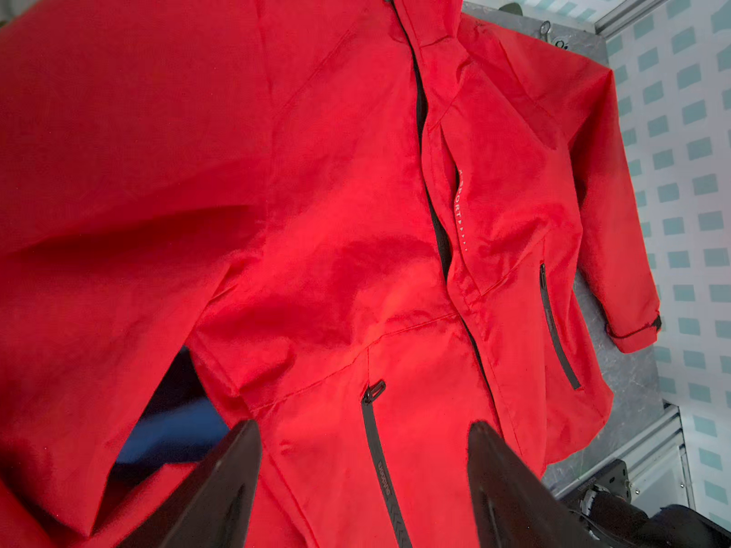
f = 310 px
| estimated depth of the surface at (486, 90) | 364 mm |
| estimated 3D distance, the surface at (397, 481) to the surface at (674, 46) | 814 mm |
| camera distance difference the surface at (665, 487) vs the surface at (397, 481) | 310 mm |
| the surface at (344, 158) camera depth | 251 mm |
